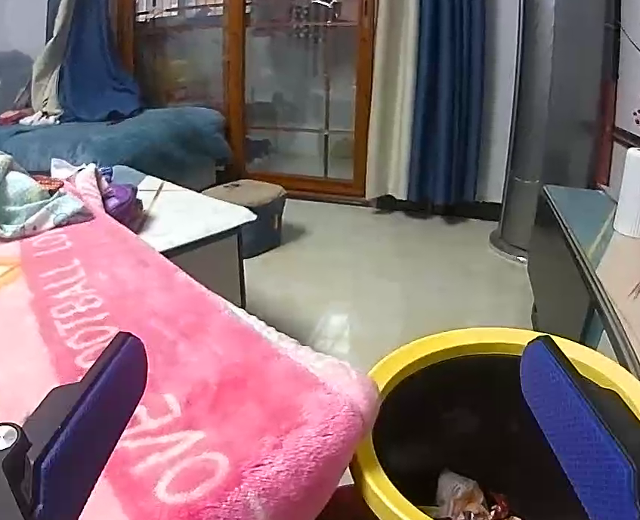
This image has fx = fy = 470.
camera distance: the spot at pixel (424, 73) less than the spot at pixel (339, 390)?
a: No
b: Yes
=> a
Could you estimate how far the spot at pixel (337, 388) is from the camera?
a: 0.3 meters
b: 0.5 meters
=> a
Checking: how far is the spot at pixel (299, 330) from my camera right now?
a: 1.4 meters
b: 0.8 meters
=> a
